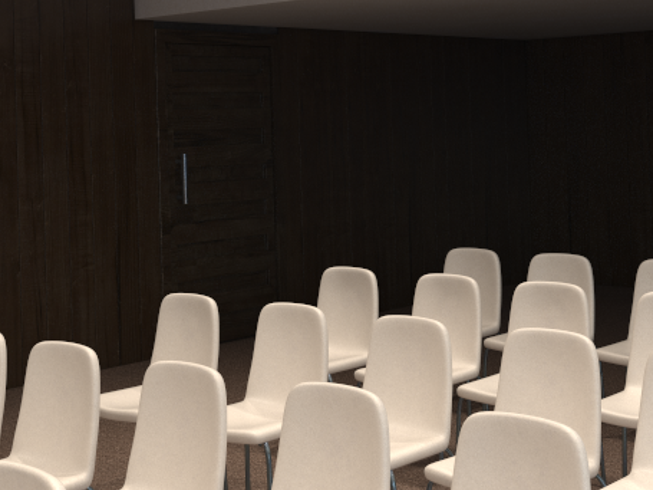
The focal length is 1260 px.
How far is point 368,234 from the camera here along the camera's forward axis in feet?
36.5

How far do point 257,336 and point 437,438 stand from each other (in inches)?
40.7

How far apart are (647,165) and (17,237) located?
21.9 feet

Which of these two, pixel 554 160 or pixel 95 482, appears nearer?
pixel 95 482

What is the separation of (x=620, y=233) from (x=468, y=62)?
2222mm

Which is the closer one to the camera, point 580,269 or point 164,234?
point 580,269

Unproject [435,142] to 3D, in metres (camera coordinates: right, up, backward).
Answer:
(1.01, 0.96, -11.90)

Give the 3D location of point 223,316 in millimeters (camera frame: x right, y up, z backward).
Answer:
(-801, -549, -9804)

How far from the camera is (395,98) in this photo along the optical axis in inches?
448

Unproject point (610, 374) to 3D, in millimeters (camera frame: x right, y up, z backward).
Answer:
(1809, -809, -8531)

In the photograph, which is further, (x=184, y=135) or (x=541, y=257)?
(x=184, y=135)

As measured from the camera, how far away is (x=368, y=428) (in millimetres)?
3751

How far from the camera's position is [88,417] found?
4.48m

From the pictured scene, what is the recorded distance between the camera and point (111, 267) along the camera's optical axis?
881 centimetres

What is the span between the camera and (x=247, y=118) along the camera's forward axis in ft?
32.5

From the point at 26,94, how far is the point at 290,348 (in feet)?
11.4

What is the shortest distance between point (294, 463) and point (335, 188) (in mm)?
6940

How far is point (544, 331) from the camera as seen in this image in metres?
4.79

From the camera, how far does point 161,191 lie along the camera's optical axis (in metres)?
9.16

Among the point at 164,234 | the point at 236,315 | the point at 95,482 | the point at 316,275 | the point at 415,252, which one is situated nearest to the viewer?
the point at 95,482

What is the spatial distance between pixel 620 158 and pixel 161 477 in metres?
9.17

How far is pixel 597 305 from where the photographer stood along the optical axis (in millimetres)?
11548

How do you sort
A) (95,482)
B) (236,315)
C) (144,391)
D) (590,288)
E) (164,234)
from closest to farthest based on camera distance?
(144,391) < (95,482) < (590,288) < (164,234) < (236,315)
